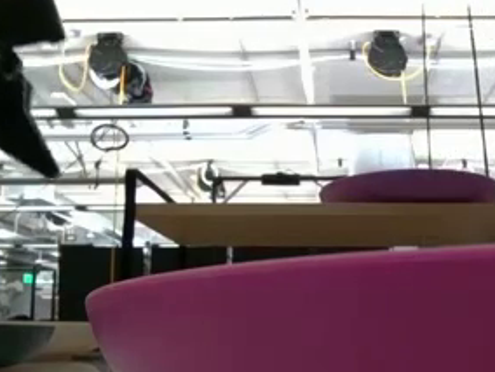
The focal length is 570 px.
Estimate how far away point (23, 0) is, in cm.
41.9
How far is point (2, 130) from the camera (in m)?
0.43
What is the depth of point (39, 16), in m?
0.42
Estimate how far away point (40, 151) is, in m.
0.45
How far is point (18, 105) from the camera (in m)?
0.43
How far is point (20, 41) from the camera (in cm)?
44.7
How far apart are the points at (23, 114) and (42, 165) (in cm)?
4.1
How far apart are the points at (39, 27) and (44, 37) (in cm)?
3.1
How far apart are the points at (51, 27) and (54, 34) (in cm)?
2.6
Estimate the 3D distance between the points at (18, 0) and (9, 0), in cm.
0.6
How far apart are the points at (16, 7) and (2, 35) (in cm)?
2.3
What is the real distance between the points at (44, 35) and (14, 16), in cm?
3.1
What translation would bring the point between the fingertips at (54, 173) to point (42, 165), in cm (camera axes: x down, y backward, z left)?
-0.5, 1.1, 0.4
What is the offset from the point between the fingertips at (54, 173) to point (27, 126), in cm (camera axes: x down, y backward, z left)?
-3.2, 2.6, 0.9
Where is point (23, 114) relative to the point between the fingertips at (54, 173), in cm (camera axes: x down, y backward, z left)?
-4.0, 3.1, 0.9
